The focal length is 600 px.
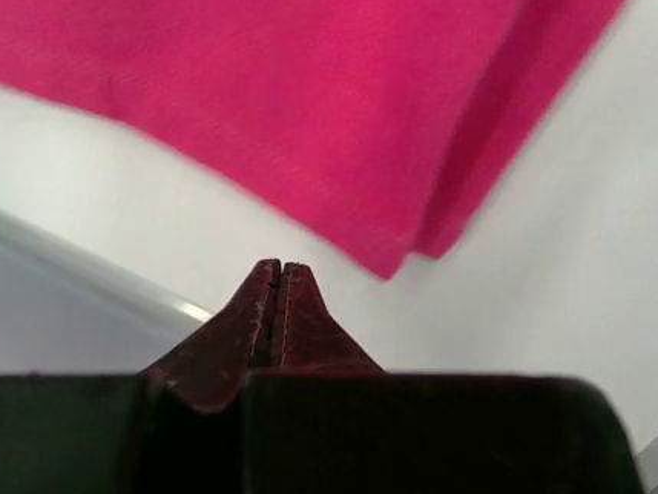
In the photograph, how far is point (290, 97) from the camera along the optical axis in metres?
0.187

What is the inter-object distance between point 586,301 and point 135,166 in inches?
6.58

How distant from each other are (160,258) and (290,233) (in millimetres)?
58

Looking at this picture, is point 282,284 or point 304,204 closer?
point 282,284

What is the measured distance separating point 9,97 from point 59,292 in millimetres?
90

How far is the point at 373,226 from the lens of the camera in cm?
20.5

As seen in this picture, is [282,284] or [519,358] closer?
[282,284]

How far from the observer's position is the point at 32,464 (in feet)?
0.105

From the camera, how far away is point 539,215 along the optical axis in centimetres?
19.6

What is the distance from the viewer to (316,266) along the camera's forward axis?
226 mm

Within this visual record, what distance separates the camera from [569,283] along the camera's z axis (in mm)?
207

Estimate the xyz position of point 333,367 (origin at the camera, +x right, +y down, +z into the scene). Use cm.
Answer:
(0.1, 1.7, 8.6)

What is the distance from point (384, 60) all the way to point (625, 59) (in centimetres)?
6.6

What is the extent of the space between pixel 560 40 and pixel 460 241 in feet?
0.237

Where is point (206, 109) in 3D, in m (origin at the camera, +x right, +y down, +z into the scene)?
(-0.040, -0.045, 0.195)

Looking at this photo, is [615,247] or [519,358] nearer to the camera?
[615,247]

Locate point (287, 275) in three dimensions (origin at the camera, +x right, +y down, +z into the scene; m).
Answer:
(-0.009, 0.006, 0.134)

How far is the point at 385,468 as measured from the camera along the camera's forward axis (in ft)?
0.107

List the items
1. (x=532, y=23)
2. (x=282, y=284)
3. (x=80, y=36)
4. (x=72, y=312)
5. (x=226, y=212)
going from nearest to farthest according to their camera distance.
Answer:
(x=282, y=284), (x=532, y=23), (x=80, y=36), (x=226, y=212), (x=72, y=312)

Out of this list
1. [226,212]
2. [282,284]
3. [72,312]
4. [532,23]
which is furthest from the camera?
[72,312]

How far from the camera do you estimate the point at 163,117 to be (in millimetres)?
200

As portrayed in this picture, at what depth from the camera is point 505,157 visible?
186mm

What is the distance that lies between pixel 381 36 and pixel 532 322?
0.116 meters
